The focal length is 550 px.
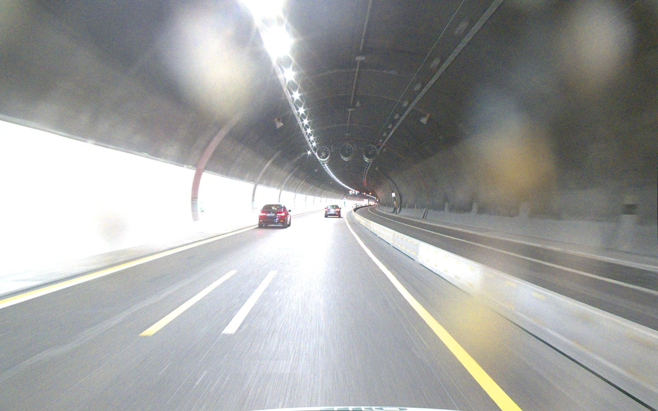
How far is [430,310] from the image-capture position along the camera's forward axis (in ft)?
26.8

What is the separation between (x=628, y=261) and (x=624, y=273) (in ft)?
9.47

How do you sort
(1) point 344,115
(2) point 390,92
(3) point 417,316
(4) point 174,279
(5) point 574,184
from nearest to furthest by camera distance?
(3) point 417,316, (4) point 174,279, (5) point 574,184, (2) point 390,92, (1) point 344,115

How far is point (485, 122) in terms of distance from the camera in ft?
94.3

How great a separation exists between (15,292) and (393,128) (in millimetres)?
38472

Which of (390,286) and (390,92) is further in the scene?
(390,92)

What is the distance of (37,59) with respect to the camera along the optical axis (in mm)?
11050

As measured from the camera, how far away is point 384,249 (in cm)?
1924

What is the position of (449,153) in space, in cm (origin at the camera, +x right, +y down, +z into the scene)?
(833, -332, 3996)

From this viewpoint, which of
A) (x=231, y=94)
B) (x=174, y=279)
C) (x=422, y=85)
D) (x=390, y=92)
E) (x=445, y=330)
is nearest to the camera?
(x=445, y=330)

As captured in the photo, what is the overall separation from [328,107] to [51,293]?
30714 mm

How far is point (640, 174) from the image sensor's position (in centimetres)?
1776

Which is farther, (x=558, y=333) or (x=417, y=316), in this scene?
(x=417, y=316)

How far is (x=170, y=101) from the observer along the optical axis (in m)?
19.1

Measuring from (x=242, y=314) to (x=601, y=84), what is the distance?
1451 centimetres

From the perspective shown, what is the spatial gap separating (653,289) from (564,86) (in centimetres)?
1033

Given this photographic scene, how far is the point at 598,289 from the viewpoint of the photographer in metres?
10.5

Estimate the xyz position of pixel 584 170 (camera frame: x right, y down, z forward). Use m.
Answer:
(9.69, -1.18, 21.43)

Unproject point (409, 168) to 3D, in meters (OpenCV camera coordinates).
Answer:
(8.30, -3.51, 60.96)

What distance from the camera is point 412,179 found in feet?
212

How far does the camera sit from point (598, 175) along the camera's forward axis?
2040 centimetres

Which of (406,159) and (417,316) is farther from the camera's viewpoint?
(406,159)

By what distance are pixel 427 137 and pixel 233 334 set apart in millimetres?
36484
